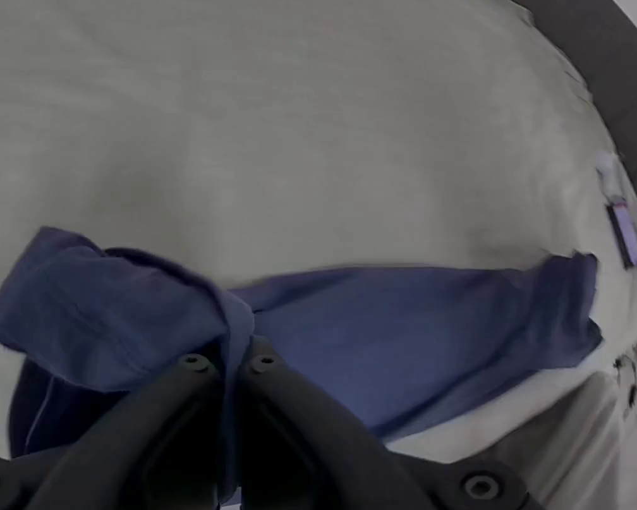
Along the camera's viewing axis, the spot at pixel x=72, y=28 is 23.8 cm out.
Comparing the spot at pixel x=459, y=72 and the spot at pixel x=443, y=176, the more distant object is the spot at pixel x=459, y=72.
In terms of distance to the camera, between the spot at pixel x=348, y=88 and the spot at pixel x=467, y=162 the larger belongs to the spot at pixel x=467, y=162.
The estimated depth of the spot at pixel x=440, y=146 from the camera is 41.8 cm.
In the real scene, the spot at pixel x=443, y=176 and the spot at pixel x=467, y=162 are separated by 6.4 cm, point to point.
